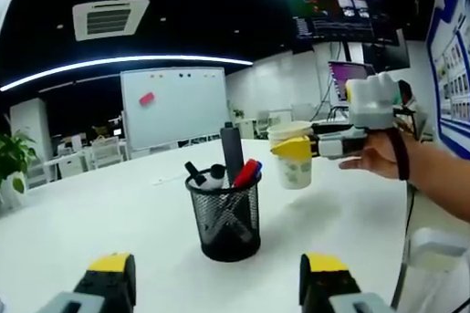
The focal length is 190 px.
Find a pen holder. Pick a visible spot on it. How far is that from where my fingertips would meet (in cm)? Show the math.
Where the fingertips would meet: pixel (213, 237), depth ~ 12.4 cm
Pen holder: pixel (226, 211), depth ~ 19.5 cm
Ahead = object depth - fingertip depth = 19.5 - 12.4 = 7.1 cm
Right of the fingertips ~ 1.2 cm
Down from the fingertips ~ -0.1 cm
Total distance = sqrt(ahead**2 + right**2 + down**2) = sqrt(7.1**2 + 1.2**2 + (-0.1)**2) = 7.2 cm
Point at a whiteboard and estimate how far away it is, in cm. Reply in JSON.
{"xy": [186, 109], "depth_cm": 145.6}
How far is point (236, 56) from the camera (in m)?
4.90
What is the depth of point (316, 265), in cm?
8.5
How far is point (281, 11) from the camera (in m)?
2.47
